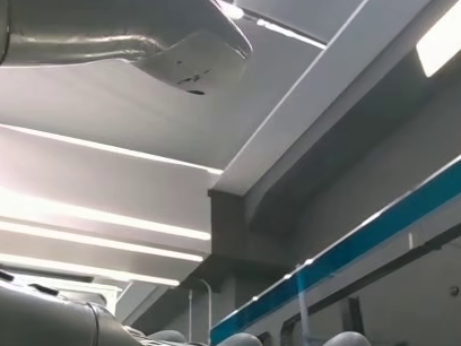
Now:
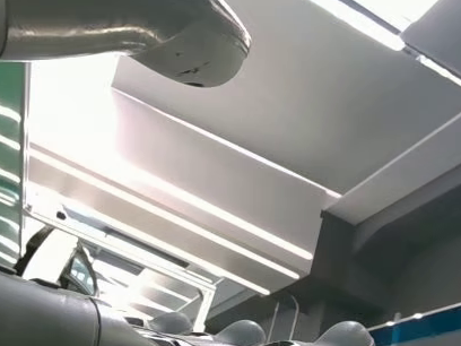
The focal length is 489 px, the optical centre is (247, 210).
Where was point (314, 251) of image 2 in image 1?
[210, 230]
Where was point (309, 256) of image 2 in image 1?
[206, 236]
